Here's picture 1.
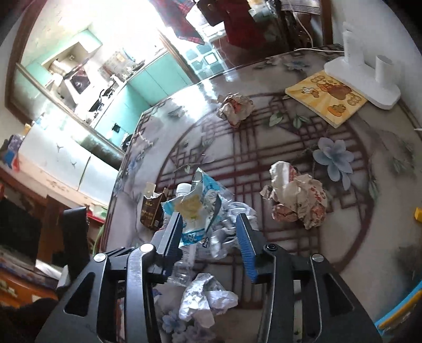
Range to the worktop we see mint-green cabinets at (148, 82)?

about 2.271 m

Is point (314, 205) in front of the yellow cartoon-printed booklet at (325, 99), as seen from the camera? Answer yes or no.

yes

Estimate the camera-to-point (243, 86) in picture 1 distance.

about 0.395 m

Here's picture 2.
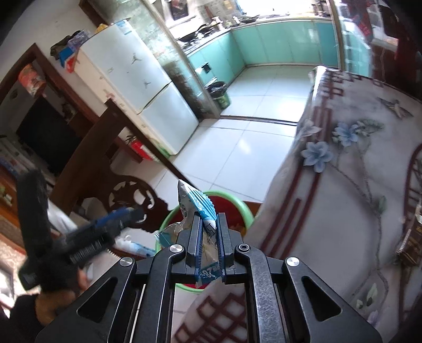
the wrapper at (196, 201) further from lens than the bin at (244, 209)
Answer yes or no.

no

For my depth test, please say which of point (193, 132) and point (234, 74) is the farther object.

point (234, 74)

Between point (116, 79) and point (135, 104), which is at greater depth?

point (135, 104)

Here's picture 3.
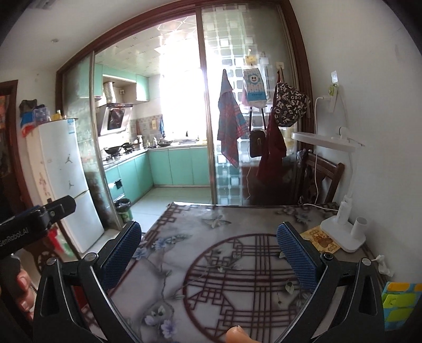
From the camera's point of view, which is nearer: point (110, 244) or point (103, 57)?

point (110, 244)

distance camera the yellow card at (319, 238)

about 0.451 m

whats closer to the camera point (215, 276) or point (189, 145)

point (215, 276)

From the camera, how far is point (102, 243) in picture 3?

about 1.480 m

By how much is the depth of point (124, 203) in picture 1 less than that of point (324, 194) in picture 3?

0.329 m

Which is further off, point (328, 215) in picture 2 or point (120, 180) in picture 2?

point (120, 180) in picture 2

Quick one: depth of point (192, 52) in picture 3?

about 2.228 m

